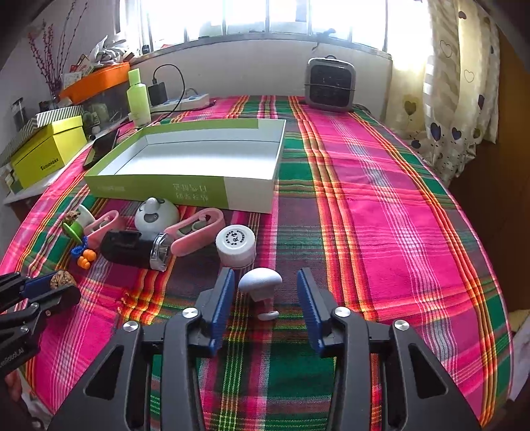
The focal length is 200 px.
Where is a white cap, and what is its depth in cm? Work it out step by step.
Position in the image: (236, 245)
Edge pixels: (235, 224), (235, 269)
Size in pixels = 269 - 224 = 45 px
Physical size ≈ 3.1 cm
Distance from the camera = focal length * physical size / size in pixels = 200 * 3.1 / 45 = 13.8 cm
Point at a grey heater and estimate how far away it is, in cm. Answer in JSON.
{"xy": [330, 85], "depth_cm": 36.9}
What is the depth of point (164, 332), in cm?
6.4
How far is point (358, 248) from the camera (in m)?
0.15
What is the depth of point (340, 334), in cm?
6.8
